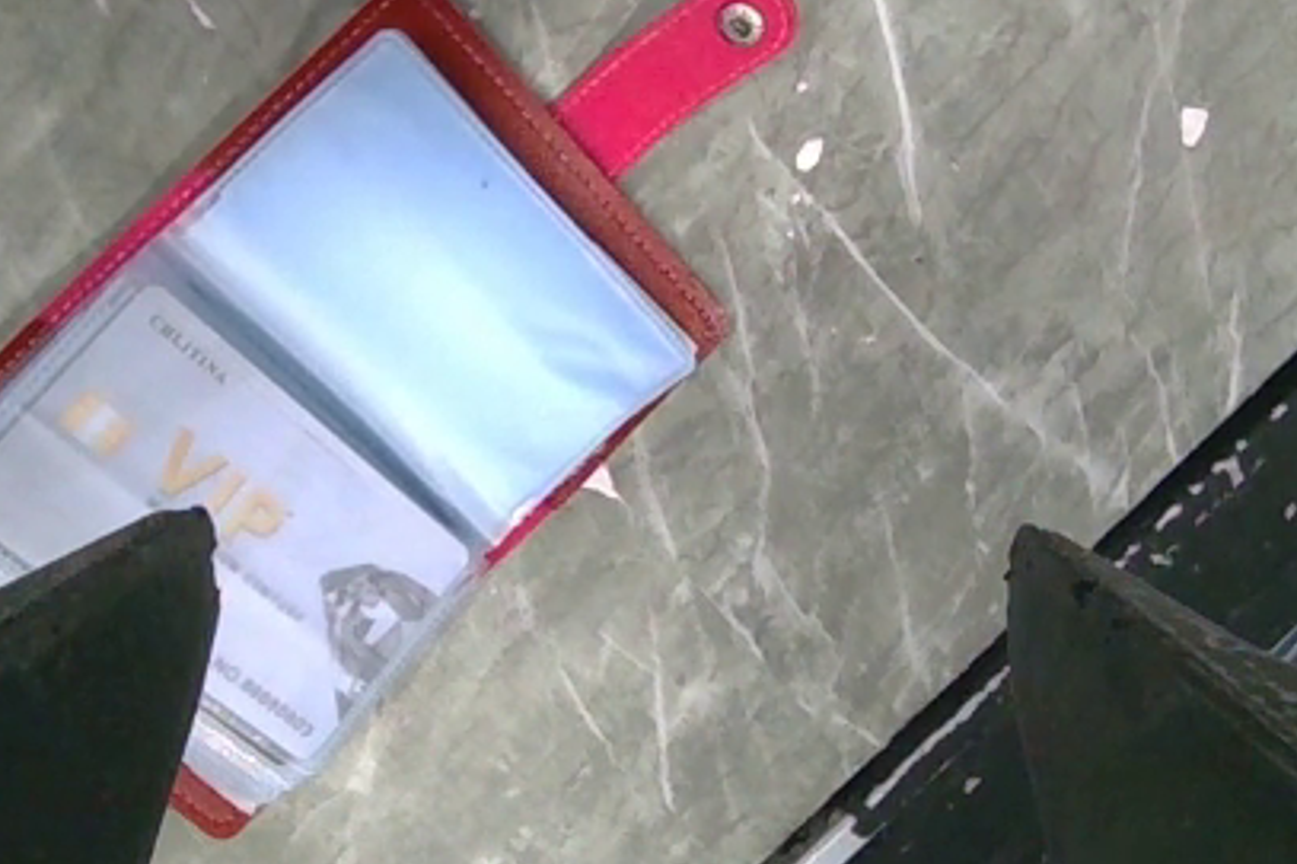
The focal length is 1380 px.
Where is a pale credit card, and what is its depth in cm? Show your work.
Position in the image: (164, 425)
Opposite edges: (44, 386), (376, 673)
Span in pixels = √((376 − 44)² + (673 − 386)²) = 439 px
Real span ≈ 8.6 cm
Distance from the camera = focal length × real span ÷ span in pixels = 1380 × 8.6 ÷ 439 = 27.0 cm
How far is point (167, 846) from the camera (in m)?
0.299
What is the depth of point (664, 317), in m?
0.292
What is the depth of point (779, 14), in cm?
28.1
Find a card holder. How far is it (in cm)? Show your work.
Position in the image: (371, 339)
Opposite edges: (200, 162), (547, 509)
Span in pixels = √((547 − 200)² + (509 − 162)²) = 491 px
Real span ≈ 10.0 cm
Distance from the camera = focal length × real span ÷ span in pixels = 1380 × 10.0 ÷ 491 = 28.1 cm
